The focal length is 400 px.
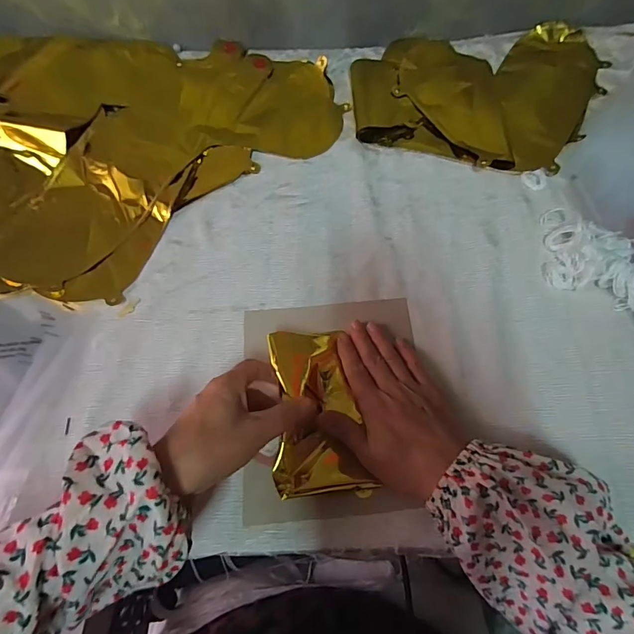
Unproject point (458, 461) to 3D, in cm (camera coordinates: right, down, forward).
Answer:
(10.3, 10.4, 28.2)

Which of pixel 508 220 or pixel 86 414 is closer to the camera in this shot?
pixel 86 414

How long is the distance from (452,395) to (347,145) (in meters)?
0.315

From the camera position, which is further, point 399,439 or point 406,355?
point 406,355

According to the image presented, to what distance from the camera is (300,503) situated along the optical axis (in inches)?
12.54

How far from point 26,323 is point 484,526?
1.449ft

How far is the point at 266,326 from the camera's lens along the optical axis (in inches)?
15.53

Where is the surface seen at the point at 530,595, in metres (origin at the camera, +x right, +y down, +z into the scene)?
(0.145, 0.189, 0.262)

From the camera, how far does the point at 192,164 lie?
0.468 m

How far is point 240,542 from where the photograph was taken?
31.1cm

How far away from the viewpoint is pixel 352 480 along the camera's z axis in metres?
0.320

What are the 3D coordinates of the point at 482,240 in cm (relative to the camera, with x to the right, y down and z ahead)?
(18.1, -8.3, 42.4)

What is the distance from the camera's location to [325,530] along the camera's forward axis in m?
0.314

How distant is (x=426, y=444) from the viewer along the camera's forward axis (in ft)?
0.989

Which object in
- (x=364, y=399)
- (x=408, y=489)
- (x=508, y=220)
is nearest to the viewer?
(x=408, y=489)

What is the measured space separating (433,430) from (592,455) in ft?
0.479

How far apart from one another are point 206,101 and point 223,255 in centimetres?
21.8

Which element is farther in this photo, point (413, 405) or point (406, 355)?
point (406, 355)

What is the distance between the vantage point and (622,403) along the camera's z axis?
1.116 ft

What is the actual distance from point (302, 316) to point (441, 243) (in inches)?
6.76

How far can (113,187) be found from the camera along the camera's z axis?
453mm

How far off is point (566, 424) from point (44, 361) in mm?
482

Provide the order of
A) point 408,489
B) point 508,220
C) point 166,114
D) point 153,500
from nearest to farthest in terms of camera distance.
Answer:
point 153,500, point 408,489, point 508,220, point 166,114
